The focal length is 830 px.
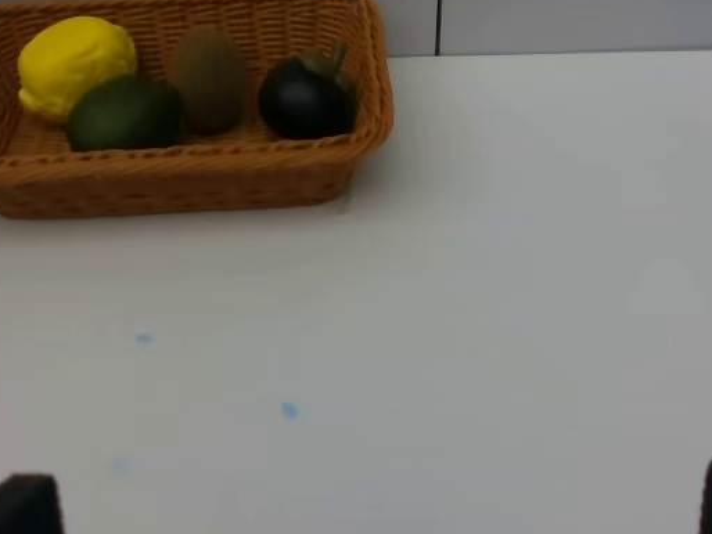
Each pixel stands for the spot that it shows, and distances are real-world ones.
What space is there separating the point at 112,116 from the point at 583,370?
33.0 centimetres

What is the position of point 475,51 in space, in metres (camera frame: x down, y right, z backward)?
(-0.178, 0.099, -0.702)

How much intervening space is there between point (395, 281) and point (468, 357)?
0.242 feet

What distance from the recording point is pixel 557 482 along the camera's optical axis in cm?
42.0

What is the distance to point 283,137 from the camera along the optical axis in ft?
1.887

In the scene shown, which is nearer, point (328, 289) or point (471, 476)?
point (471, 476)

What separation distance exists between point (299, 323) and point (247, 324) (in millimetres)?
32

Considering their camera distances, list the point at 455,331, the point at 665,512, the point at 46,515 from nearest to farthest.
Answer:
the point at 46,515 < the point at 665,512 < the point at 455,331

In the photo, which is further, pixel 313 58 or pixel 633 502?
pixel 313 58

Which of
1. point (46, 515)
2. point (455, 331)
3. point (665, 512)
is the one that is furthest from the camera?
point (455, 331)

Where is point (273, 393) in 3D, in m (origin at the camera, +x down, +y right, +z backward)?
(0.071, -0.046, -0.463)

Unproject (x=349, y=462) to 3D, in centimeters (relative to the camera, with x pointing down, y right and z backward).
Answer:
(10.2, -0.3, -43.0)

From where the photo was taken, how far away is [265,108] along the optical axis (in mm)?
564

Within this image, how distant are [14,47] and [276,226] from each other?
250mm

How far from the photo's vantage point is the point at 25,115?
63.3 cm

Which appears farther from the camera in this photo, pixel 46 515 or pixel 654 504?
pixel 654 504

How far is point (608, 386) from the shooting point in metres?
0.461

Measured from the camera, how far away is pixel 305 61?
555mm

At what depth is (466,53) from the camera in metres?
0.703

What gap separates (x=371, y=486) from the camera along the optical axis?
420 millimetres

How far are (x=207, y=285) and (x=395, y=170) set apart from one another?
0.545 ft

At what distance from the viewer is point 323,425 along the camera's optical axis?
44.7 cm

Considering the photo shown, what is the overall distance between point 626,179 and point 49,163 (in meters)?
0.381
